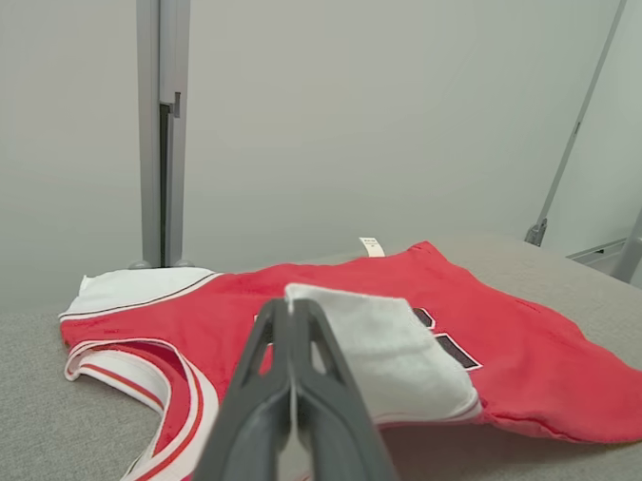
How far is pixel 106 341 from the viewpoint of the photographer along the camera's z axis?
31.2cm

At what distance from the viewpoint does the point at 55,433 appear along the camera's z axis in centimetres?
24.7

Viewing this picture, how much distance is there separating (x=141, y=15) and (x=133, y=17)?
0.033ft

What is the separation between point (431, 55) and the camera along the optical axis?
2.837ft

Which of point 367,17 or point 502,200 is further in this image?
point 502,200

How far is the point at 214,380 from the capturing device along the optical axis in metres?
0.294

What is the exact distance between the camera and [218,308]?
0.382m

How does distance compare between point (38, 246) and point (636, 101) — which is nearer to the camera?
point (38, 246)

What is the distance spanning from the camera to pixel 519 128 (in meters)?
1.087

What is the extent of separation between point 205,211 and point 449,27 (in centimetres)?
54.7

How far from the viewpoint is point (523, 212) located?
1238mm

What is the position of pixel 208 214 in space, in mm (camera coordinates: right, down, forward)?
(-182, -43, 743)

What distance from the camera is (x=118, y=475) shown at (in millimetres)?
229

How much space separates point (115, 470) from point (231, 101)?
0.568m

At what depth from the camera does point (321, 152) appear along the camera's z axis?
81.7 cm

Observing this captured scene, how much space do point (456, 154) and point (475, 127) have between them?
0.220 ft

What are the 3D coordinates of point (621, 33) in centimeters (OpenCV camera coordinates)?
(69.7, -48.1, 111.8)

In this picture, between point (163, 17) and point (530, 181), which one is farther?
point (530, 181)

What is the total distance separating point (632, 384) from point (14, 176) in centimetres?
71.2

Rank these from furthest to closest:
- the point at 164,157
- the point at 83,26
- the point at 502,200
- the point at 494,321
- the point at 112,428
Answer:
the point at 502,200 → the point at 164,157 → the point at 83,26 → the point at 494,321 → the point at 112,428

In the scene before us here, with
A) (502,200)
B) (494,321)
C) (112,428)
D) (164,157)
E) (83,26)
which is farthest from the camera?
(502,200)

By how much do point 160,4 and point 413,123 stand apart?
1.617ft

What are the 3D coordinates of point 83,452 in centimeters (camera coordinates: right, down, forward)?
(-13.2, 11.7, 23.9)
